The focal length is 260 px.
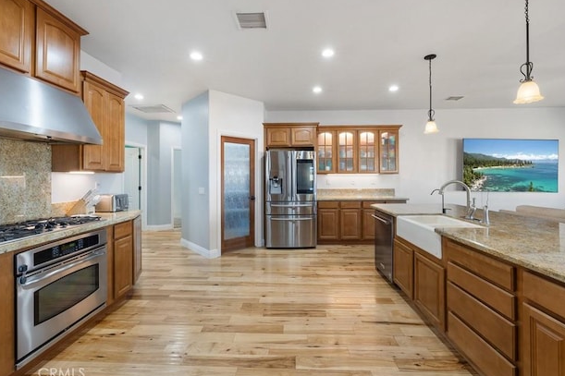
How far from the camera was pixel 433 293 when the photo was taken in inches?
83.3

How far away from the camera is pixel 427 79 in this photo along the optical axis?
12.6ft

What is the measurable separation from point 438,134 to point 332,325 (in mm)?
4943

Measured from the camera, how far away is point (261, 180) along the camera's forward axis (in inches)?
198

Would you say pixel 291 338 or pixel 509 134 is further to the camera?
pixel 509 134

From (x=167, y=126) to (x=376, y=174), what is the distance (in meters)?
5.24

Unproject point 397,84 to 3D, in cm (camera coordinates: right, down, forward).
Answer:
(181, -164, 405)

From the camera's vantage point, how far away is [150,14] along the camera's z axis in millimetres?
2331

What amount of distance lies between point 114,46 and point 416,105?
203 inches

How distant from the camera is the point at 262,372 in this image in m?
1.78

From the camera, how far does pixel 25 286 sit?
170 centimetres

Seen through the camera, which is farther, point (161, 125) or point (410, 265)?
point (161, 125)

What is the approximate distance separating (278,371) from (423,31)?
3.27 metres

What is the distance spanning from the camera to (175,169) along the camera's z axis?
23.5 feet

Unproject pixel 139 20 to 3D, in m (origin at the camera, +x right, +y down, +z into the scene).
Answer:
(-1.33, -1.56, 2.43)

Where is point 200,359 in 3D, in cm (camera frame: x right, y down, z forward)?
(-60, 125, 193)

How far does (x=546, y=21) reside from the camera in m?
2.39

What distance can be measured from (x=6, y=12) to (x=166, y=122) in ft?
15.8

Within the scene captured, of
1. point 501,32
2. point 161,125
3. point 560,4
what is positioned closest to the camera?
point 560,4

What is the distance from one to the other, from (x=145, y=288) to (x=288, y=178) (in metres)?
2.74

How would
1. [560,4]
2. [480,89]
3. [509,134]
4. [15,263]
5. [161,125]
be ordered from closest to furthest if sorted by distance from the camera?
[15,263] → [560,4] → [480,89] → [509,134] → [161,125]

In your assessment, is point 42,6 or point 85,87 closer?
point 42,6

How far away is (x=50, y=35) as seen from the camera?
2.27m
